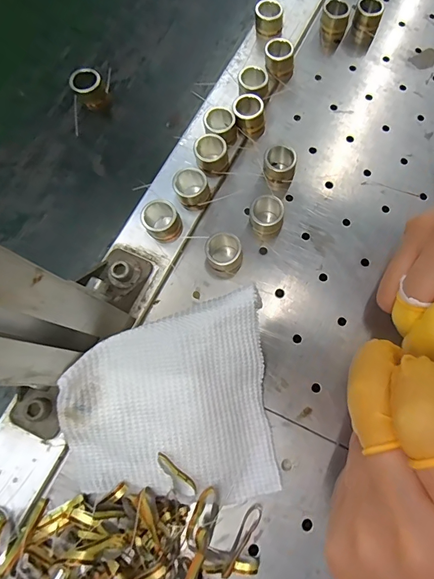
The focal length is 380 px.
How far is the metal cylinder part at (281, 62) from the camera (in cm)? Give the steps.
Opposite edges: (280, 37), (280, 81)
Actual size ≈ 3.2 cm
Size in the image = 81 - 37 = 44 px
Distance from the camera = focal length × actual size / size in the image = 380 × 3.2 / 44 = 27.6 cm
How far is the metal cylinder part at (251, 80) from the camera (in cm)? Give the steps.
Opposite edges: (263, 68), (263, 99)
Actual size ≈ 2.2 cm
Size in the image = 99 - 68 = 31 px
Distance from the camera = focal length × actual size / size in the image = 380 × 2.2 / 31 = 27.0 cm
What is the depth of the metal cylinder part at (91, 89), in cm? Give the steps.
Opposite edges: (79, 68), (99, 109)
Actual size ≈ 3.2 cm
Size in the image = √((99 - 79)² + (109 - 68)²) = 46 px
Distance from the camera = focal length × actual size / size in the image = 380 × 3.2 / 46 = 26.4 cm
